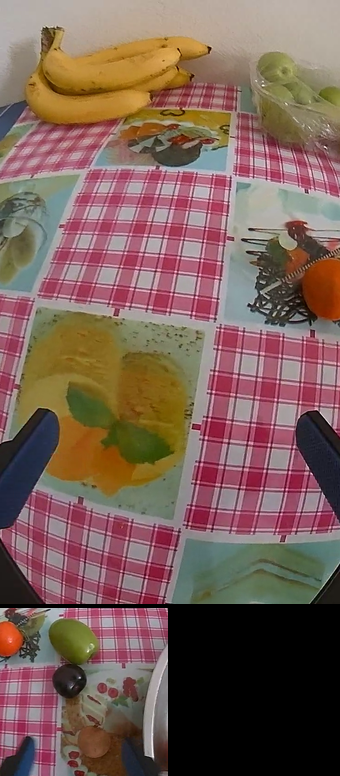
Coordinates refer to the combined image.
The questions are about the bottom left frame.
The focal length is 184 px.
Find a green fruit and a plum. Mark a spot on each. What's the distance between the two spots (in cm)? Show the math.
Green fruit: pixel (73, 641), depth ≈ 15.1 cm
Plum: pixel (69, 680), depth ≈ 15.3 cm
Offset in the image plane ≈ 3.3 cm
Depth offset = 15.3 − 15.1 = 0.2 cm
Straight-line distance = √(offset in the image plane² + depth offset²) = √(3.3² + 0.2²) = 3.3 cm
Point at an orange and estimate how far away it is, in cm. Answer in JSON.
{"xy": [6, 638], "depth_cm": 16.6}
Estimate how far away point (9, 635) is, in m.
0.17
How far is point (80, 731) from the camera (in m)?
0.15
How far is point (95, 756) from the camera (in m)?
0.14
